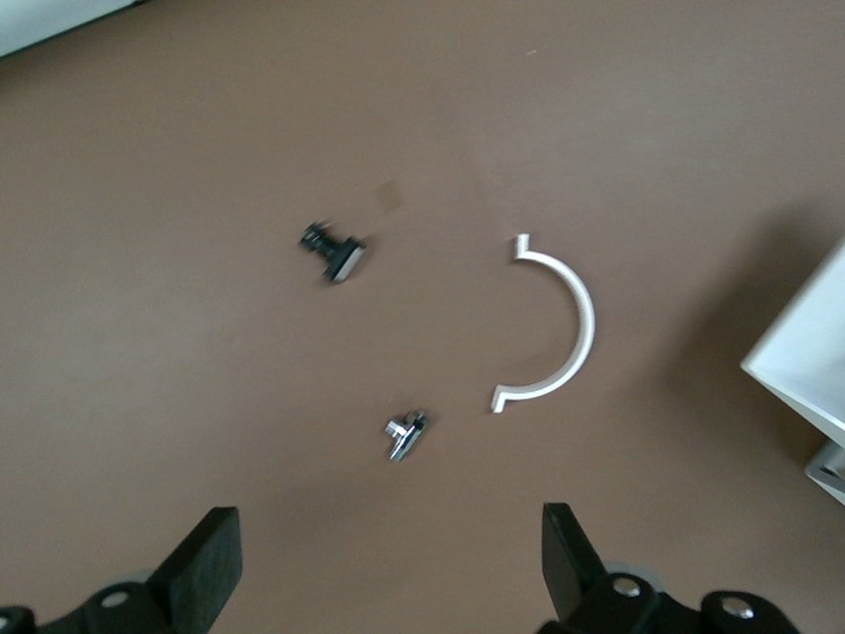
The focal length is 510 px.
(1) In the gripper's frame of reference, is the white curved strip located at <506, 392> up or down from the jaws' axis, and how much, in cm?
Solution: It's 4.7cm down in the gripper's frame.
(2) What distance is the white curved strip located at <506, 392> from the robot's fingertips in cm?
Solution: I estimate 40.1cm.
